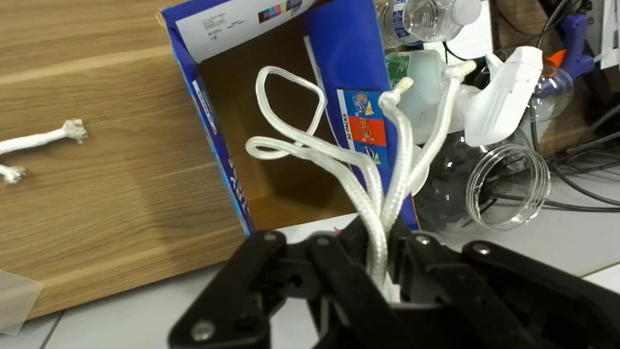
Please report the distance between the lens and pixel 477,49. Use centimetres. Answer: Somewhere near 55.4 centimetres.
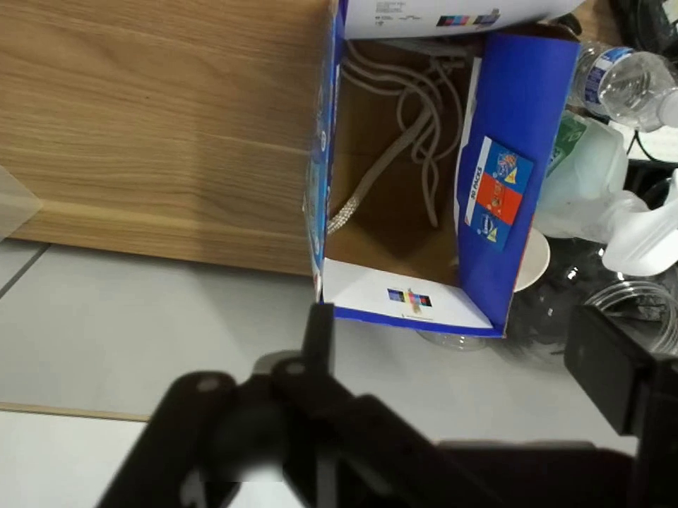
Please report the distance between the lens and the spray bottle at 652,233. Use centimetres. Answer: Somewhere near 38.8 centimetres.
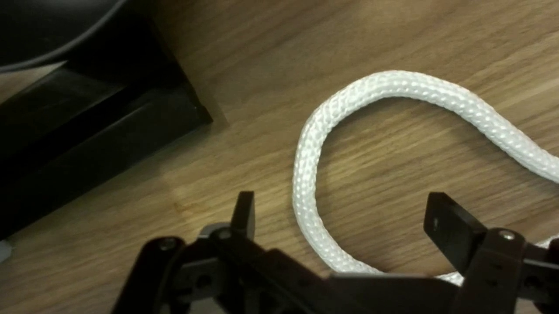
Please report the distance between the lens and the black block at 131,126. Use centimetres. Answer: Somewhere near 18.6 centimetres.
